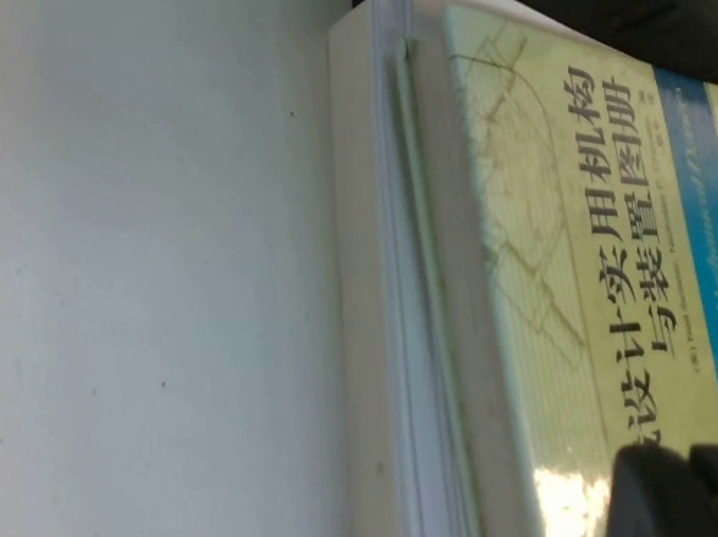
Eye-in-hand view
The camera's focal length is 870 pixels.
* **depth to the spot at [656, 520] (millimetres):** 91
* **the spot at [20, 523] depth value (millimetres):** 174
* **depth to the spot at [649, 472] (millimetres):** 102
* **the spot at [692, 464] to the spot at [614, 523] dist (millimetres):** 13
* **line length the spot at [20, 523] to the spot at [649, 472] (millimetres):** 127
